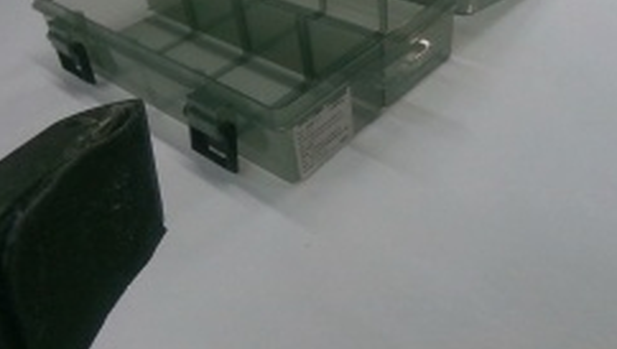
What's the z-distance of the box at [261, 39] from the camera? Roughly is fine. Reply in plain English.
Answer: 12 inches, roughly.
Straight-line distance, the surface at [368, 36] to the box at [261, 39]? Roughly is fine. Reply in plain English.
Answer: ~3 inches
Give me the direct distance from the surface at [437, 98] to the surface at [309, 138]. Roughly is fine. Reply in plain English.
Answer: I get 3 inches.
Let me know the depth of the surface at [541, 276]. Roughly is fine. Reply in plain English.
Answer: 7 inches.
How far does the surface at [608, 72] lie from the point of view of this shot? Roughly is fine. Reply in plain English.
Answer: 11 inches from the camera.
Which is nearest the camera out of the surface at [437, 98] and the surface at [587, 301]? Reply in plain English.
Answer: The surface at [587, 301], by the look of it.
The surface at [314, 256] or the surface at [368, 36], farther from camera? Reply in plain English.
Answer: Farther: the surface at [368, 36]
